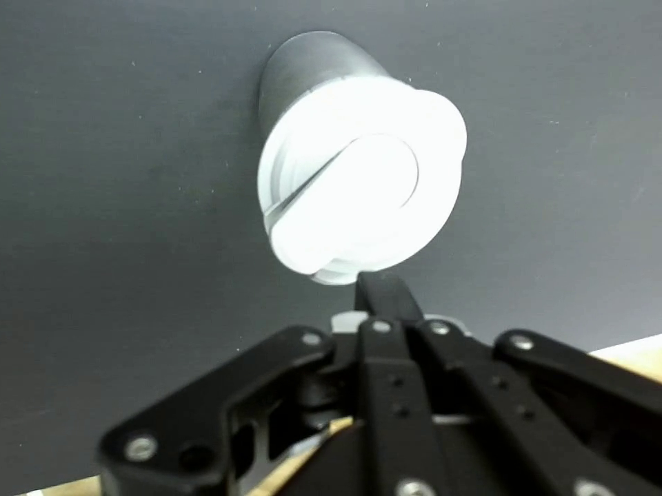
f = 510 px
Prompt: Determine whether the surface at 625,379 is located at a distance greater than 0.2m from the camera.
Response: no

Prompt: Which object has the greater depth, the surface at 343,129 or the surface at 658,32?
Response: the surface at 658,32

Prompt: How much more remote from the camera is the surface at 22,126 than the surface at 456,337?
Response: 0.274m

